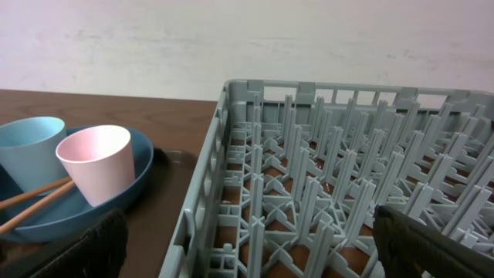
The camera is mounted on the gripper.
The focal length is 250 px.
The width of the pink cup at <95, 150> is 2.9in.
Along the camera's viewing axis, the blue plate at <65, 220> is 9.3in out.
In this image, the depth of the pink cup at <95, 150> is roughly 12.2in.
